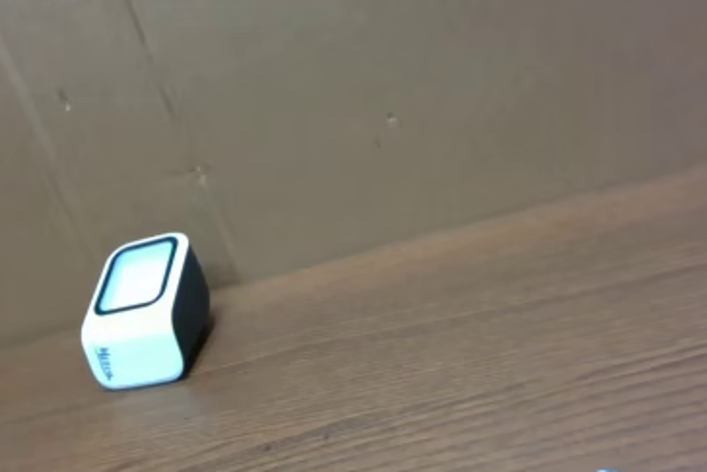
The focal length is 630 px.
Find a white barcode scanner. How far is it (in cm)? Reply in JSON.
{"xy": [146, 323], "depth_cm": 51.3}
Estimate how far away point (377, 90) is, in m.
0.57
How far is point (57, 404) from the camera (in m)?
0.56
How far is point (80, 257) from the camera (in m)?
0.69
